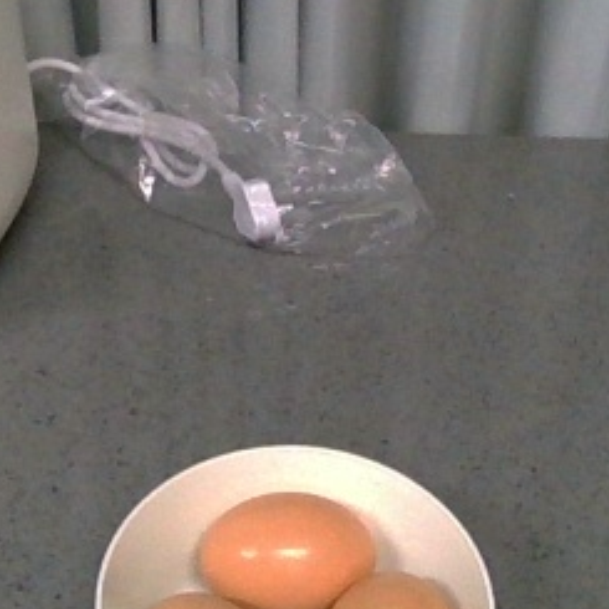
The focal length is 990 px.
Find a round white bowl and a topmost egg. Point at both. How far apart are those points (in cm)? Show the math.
Round white bowl: at (147, 565), depth ≈ 31.8 cm
Topmost egg: at (287, 553), depth ≈ 31.4 cm
Offset across the image ≈ 4.5 cm
Depth offset = 31.8 - 31.4 = 0.4 cm
Total distance = √(offset across the image² + depth offset²) = √(4.5² + 0.4²) = 4.5 cm
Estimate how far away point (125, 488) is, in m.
0.39
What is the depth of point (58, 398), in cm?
43.5
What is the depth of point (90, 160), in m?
0.63
